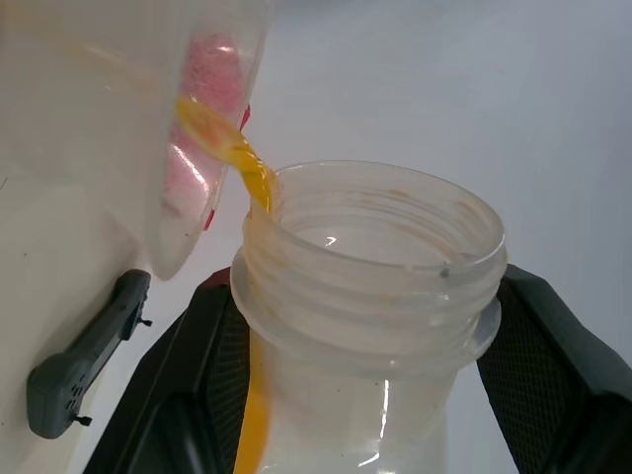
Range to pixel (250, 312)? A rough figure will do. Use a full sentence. Pixel (250, 312) lies at roughly 7cm from the camera.
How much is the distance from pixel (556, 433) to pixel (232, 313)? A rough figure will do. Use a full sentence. The vector from pixel (556, 433) to pixel (232, 313) has a length of 6cm.
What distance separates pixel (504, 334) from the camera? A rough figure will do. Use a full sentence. Pixel (504, 334) lies at roughly 8cm from the camera.
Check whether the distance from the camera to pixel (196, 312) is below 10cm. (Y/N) Y
